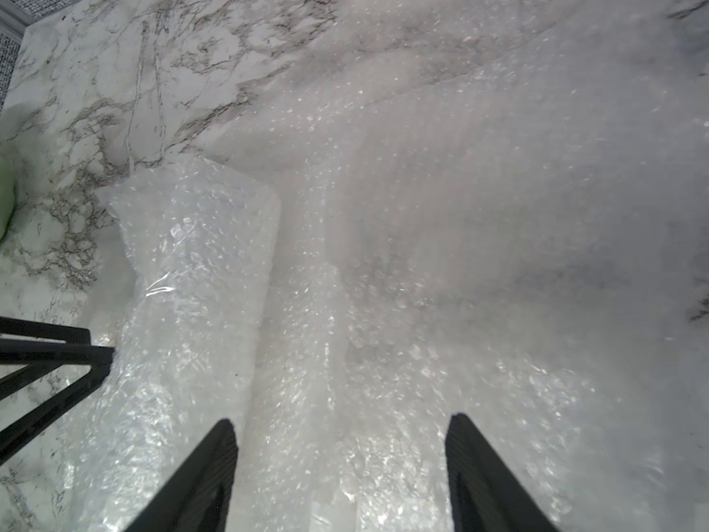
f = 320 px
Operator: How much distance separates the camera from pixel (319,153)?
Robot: In this image, the depth of pixel (319,153) is roughly 0.270 meters.
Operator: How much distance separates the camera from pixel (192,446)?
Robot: In this image, the depth of pixel (192,446) is roughly 0.166 meters.
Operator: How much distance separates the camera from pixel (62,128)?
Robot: In this image, the depth of pixel (62,128) is roughly 0.423 meters.
